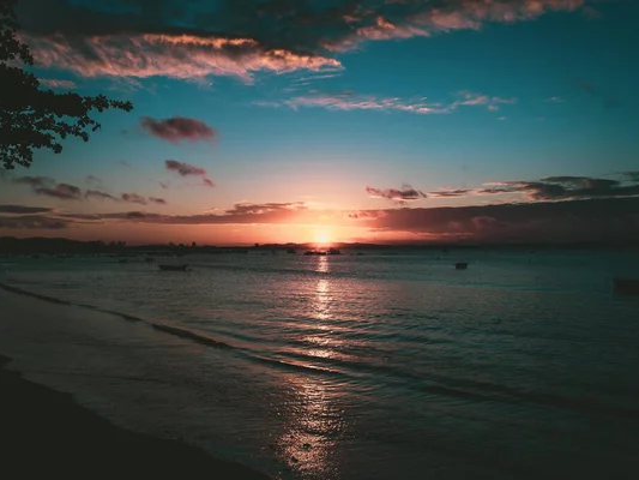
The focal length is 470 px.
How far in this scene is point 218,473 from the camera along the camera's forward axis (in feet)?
26.7

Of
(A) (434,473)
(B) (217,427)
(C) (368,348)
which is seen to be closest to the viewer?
(A) (434,473)

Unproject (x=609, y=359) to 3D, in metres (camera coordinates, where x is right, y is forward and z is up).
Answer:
(12.49, 20.35, -5.14)

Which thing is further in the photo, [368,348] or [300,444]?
[368,348]

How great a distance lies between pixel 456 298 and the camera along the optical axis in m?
49.7

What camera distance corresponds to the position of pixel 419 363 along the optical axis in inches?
762

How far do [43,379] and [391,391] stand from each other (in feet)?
36.9

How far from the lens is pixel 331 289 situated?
63.2 meters

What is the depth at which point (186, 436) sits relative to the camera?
10348 mm

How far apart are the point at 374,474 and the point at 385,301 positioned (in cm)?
3767

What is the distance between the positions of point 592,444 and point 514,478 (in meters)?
3.12

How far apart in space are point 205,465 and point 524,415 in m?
8.78

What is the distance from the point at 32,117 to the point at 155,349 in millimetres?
11107

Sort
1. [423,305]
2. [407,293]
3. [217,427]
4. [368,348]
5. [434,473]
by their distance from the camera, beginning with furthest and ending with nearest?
[407,293] → [423,305] → [368,348] → [217,427] → [434,473]

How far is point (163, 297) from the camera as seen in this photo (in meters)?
49.1

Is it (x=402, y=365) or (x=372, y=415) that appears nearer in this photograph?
(x=372, y=415)

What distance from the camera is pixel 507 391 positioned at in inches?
598

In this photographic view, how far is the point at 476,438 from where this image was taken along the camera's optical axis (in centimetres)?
1091

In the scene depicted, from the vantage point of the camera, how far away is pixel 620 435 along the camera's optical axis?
1135 centimetres

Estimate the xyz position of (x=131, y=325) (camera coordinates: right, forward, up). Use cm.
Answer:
(-1153, 2875, -526)

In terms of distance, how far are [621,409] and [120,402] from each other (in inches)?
554

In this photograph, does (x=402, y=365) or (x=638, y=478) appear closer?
(x=638, y=478)

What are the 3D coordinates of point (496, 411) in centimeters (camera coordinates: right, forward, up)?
(495, 1318, -477)
